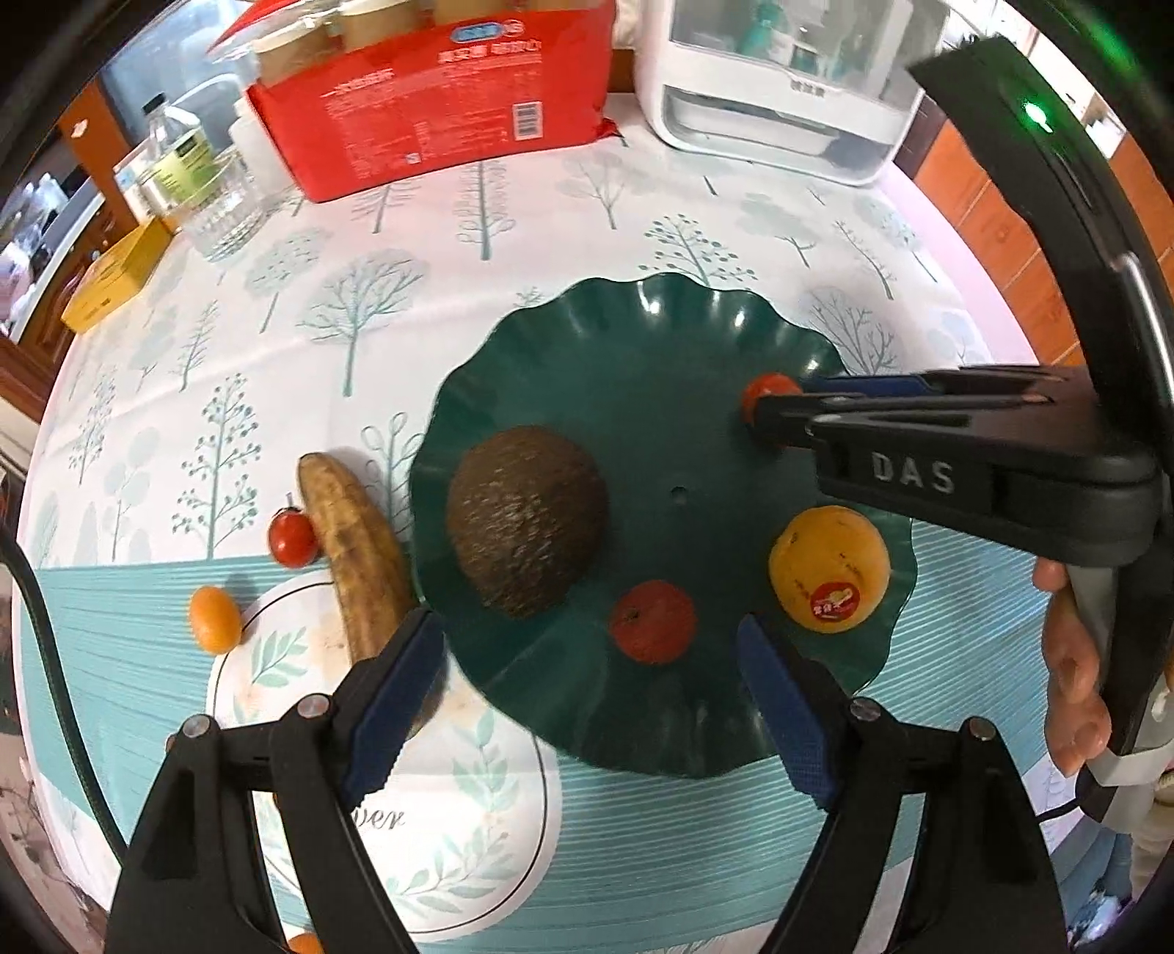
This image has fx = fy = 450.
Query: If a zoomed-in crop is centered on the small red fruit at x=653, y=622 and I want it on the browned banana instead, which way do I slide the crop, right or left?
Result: left
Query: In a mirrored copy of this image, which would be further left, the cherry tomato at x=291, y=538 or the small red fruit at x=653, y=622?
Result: the small red fruit
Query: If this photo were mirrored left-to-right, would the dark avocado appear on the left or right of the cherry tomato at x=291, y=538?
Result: left
